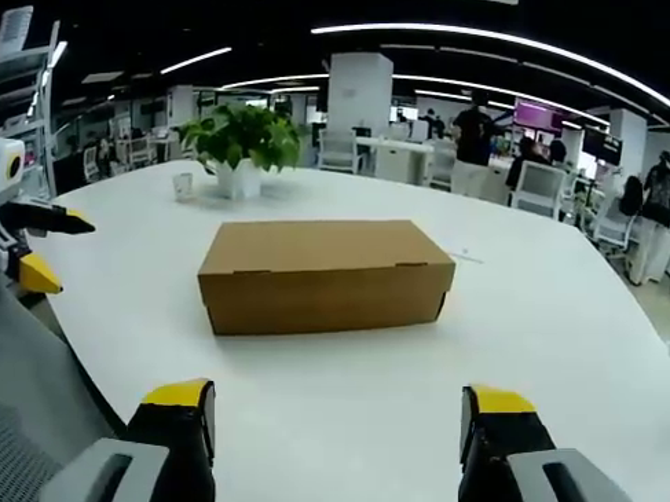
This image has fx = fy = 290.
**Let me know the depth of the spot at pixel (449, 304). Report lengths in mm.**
The spot at pixel (449, 304) sits about 413 mm away.

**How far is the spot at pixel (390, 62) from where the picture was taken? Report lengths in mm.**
5072 mm or so.

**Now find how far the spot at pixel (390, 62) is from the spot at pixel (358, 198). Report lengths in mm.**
Approximately 5711 mm.

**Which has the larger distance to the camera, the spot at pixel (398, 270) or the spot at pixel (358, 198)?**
The spot at pixel (358, 198) is further away.

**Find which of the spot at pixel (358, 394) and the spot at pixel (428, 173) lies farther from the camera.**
The spot at pixel (428, 173) is further.

